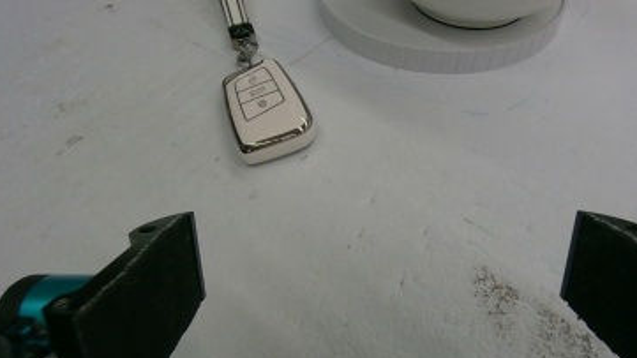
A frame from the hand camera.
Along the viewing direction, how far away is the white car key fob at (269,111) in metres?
0.190 m.
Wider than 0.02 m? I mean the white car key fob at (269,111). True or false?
True.
